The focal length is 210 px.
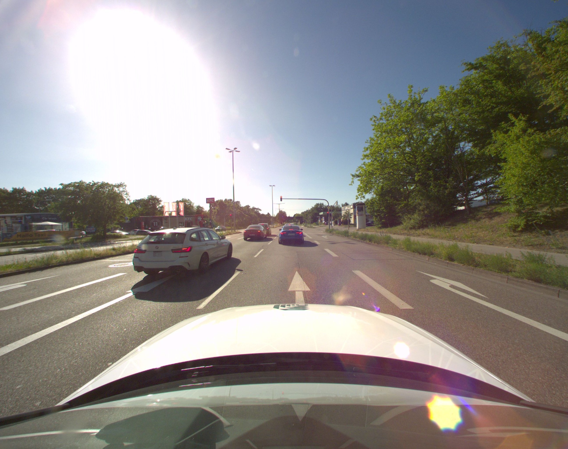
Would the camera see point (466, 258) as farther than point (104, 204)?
No

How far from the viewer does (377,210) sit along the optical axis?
83.9 feet

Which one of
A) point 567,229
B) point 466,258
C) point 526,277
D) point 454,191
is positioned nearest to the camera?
point 526,277

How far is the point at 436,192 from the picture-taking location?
19.0m

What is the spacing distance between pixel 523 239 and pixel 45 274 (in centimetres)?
1882

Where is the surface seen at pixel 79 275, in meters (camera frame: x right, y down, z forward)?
(-6.57, 1.62, 6.71)

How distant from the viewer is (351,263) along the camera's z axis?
7.93 m

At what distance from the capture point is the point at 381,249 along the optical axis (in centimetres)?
1205

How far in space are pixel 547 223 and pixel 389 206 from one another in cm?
1397

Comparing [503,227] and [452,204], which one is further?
[452,204]

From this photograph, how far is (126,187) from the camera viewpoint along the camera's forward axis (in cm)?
3287

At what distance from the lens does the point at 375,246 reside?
1359 cm

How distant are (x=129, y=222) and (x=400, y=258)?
95848mm

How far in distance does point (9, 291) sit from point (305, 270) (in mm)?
7499

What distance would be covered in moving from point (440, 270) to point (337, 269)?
3169 mm

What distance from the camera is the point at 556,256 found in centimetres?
694

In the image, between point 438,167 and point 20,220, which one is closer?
point 438,167

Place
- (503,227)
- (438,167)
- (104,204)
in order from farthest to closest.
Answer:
1. (104,204)
2. (438,167)
3. (503,227)

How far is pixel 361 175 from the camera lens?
21.8 meters

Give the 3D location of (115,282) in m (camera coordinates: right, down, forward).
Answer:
(-4.72, 1.59, 5.82)

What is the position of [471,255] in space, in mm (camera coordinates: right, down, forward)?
(6608, 1150, 7669)

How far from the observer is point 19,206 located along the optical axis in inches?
2513

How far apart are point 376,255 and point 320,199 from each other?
26.1 meters
